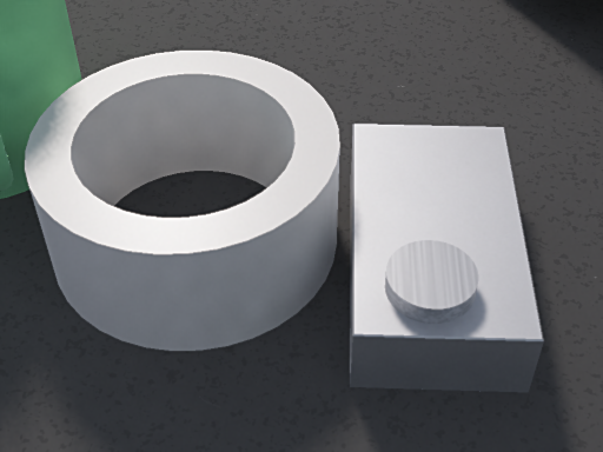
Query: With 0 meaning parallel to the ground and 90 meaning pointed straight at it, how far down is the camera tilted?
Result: 45°
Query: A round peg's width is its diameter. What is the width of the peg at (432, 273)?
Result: 0.03m
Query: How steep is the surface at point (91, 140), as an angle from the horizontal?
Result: 90°
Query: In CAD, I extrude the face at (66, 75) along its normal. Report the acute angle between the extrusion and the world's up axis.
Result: 90°
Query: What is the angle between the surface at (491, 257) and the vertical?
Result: 90°
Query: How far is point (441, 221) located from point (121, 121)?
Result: 0.12m
